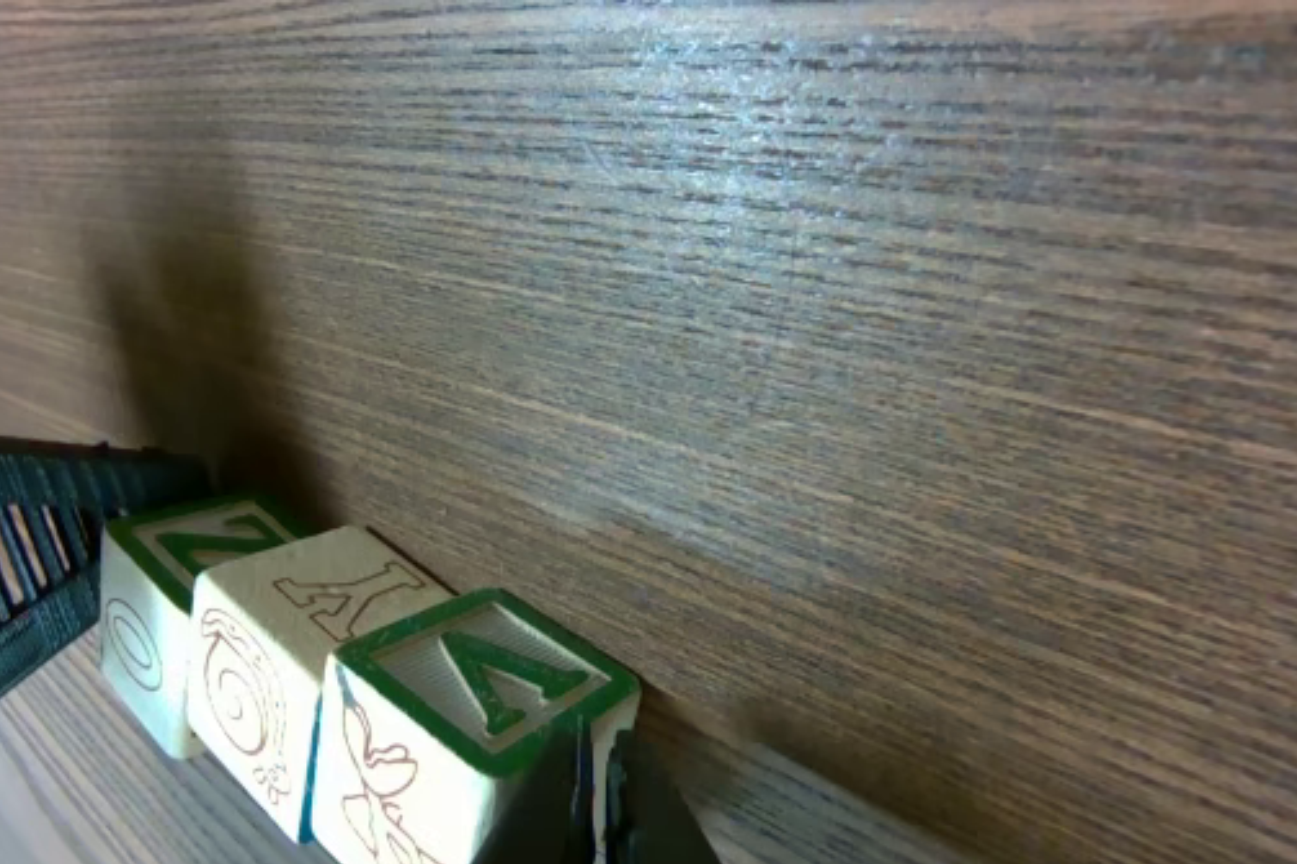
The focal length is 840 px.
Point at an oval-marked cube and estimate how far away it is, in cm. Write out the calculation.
Location: (455, 687)
Edge pixels: (313, 823), (608, 660)
Span in pixels = √((608 - 313)² + (823 - 660)²) = 337 px
Real span ≈ 4.4 cm
Distance = focal length · real span / span in pixels = 840 · 4.4 / 337 = 11.0 cm
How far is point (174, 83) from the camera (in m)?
0.155
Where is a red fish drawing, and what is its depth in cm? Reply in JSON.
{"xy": [385, 764], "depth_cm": 9.8}
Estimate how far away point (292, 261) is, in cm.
14.3
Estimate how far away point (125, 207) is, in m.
0.175
